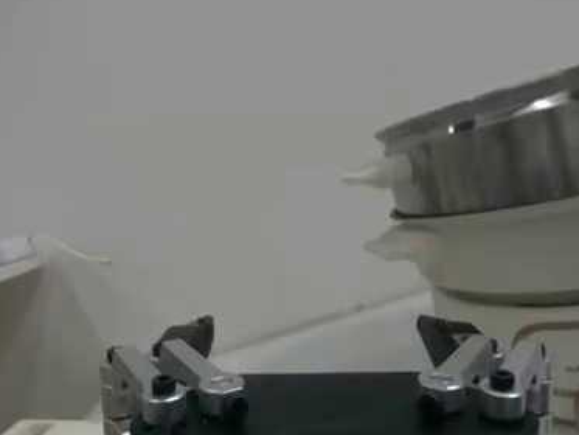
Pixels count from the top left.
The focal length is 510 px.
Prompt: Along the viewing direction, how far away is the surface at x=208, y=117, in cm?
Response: 74.2 cm

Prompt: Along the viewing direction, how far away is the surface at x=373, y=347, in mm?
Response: 602 mm

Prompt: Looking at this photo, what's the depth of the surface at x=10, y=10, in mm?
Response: 743 mm

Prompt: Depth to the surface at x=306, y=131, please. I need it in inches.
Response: 29.2 in

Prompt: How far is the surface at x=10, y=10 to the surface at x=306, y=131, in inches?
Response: 18.7 in

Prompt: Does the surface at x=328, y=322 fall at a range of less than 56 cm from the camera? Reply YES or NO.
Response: NO

